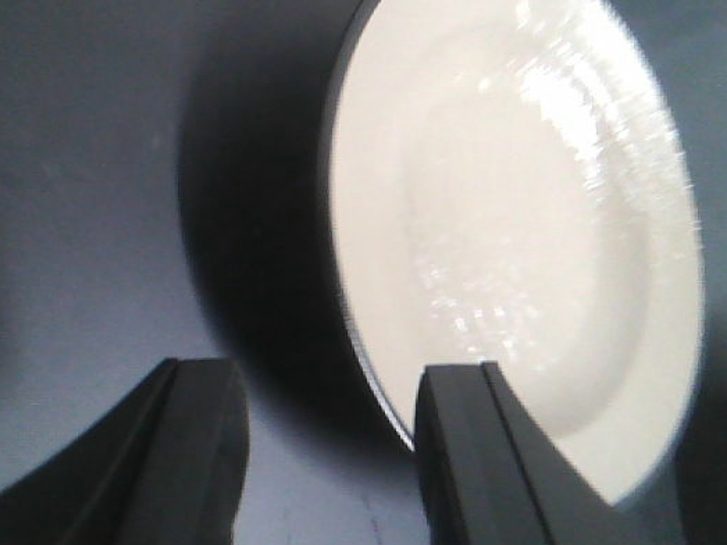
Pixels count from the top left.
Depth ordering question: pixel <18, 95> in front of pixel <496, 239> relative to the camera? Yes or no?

Yes.

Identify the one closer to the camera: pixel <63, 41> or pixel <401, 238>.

Pixel <63, 41>.

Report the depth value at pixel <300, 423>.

240 mm.

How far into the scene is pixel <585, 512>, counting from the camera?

76 mm.

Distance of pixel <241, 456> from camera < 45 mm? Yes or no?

No.

